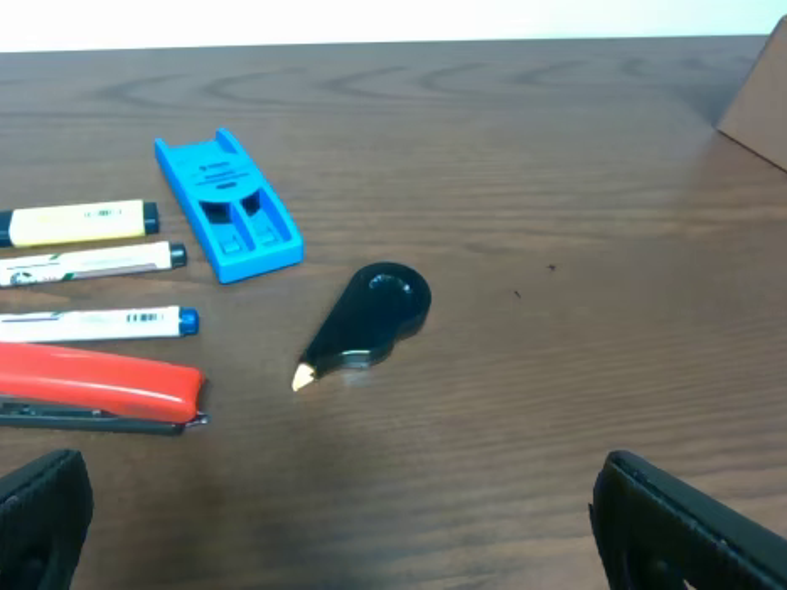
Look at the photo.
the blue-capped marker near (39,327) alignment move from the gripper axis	left 15 centimetres and down 6 centimetres
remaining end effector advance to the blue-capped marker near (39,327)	16 centimetres
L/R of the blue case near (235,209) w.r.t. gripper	left
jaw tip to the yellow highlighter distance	29 centimetres
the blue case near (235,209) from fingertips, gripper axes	left 6 centimetres, down 3 centimetres and forward 25 centimetres
